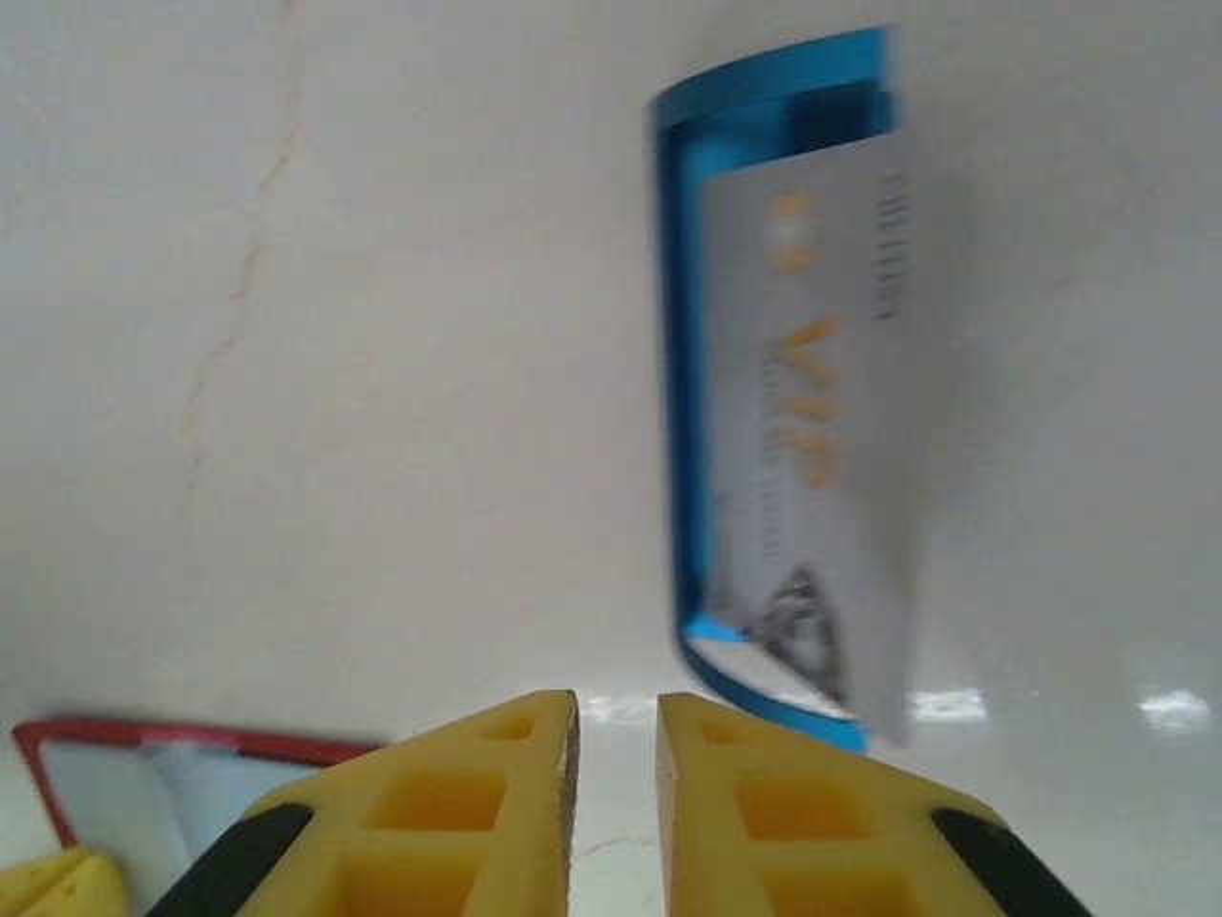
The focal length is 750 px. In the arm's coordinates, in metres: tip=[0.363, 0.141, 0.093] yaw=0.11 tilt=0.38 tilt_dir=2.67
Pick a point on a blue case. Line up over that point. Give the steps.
Blue case: at (671, 383)
Spot straight below the gripper: (710, 560)
Offset right in the picture ≈ -0.010 m
Offset up in the picture ≈ 0.033 m
Picture right, in the arm's axes = (cos(yaw), sin(yaw)) = (cos(0.11), sin(0.11)) = (0.994, 0.110)
Picture up, in the arm's axes = (-sin(yaw), cos(yaw)) = (-0.110, 0.994)
Move = offset right × picture right + offset up × picture up = -0.010 × (0.994, 0.110) + 0.033 × (-0.110, 0.994) = (-0.014, 0.032) m
New position = tip + move = (0.363, 0.141) + (-0.014, 0.032) = (0.349, 0.173) m
Distance to move = √((-0.014)² + 0.032²) = 0.035 m
Lined up before moving (within 0.02 m)? 0.035 ≥ 0.02, so no
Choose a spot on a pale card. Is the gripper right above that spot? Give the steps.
Pale card: at (812, 440)
Spot straight below the gripper: (710, 560)
Offset right in the picture ≈ 0.018 m
Offset up in the picture ≈ 0.030 m
Picture right, in the arm's axes = (cos(yaw), sin(yaw)) = (cos(0.11), sin(0.11)) = (0.994, 0.110)
Picture up, in the arm's axes = (-sin(yaw), cos(yaw)) = (-0.110, 0.994)
Move = offset right × picture right + offset up × picture up = 0.018 × (0.994, 0.110) + 0.030 × (-0.110, 0.994) = (0.015, 0.032) m
New position = tip + move = (0.363, 0.141) + (0.015, 0.032) = (0.378, 0.173) m
Distance to move = √(0.015² + 0.032²) = 0.035 m
Lined up (within 0.02 m)? 0.035 ≥ 0.02, so no
